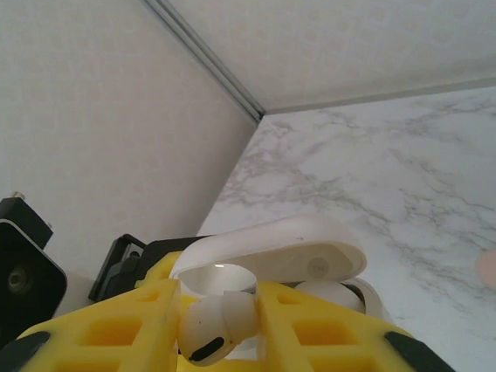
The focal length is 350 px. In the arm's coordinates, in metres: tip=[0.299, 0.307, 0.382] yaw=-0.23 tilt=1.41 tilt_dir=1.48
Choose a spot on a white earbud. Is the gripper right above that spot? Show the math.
White earbud: at (215, 324)
Going straight down, the gripper lands at: (218, 295)
Offset right in the picture ≈ 0.002 m
Offset up in the picture ≈ -0.010 m
Picture right, in the arm's axes = (cos(yaw), sin(yaw)) = (cos(-0.23), sin(-0.23)) = (0.974, -0.228)
Picture up, in the arm's axes = (-sin(yaw), cos(yaw)) = (0.228, 0.974)
Move = offset right * picture right + offset up * picture up = 0.002 * (0.974, -0.228) + (-0.010) * (0.228, 0.974) = (0.000, -0.010) m
Goal = tip + move = (0.299, 0.307) + (0.000, -0.010) = (0.299, 0.297) m
Length of the move = sqrt(0.000^2 + (-0.010)^2) = 0.010 m
Lined up (within 0.02 m)? 0.010 < 0.02, so yes
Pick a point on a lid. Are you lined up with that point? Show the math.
Lid: at (278, 250)
Going straight down, the gripper lands at: (218, 295)
Offset right in the picture ≈ 0.019 m
Offset up in the picture ≈ 0.007 m
Picture right, in the arm's axes = (cos(yaw), sin(yaw)) = (cos(-0.23), sin(-0.23)) = (0.974, -0.228)
Picture up, in the arm's axes = (-sin(yaw), cos(yaw)) = (0.228, 0.974)
Move = offset right * picture right + offset up * picture up = 0.019 * (0.974, -0.228) + 0.007 * (0.228, 0.974) = (0.020, 0.002) m
Goal = tip + move = (0.299, 0.307) + (0.020, 0.002) = (0.319, 0.309) m
Length of the move = sqrt(0.020^2 + 0.002^2) = 0.02010 m
Lined up (within 0.02 m)? 0.02010 >= 0.02, so no
